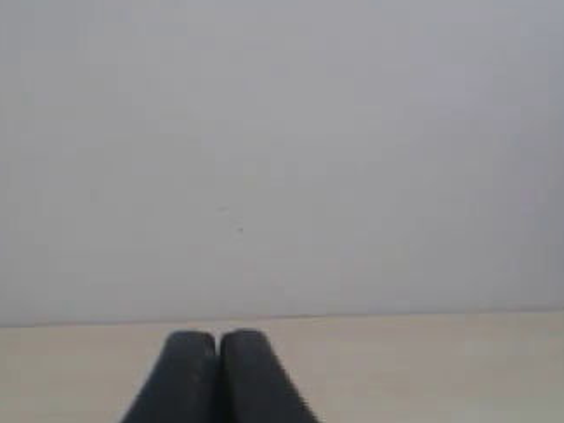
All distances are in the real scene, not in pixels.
Distance (the spot at pixel (495, 229), the spot at pixel (170, 137)): 28.4 centimetres
depth at the spot at pixel (4, 136): 64.2 centimetres
measured distance the spot at pixel (422, 144) to the spot at pixel (229, 304): 20.6 centimetres
measured depth of the spot at pixel (495, 229): 73.7 centimetres
the spot at pixel (229, 304) z distance from camera: 72.2 centimetres
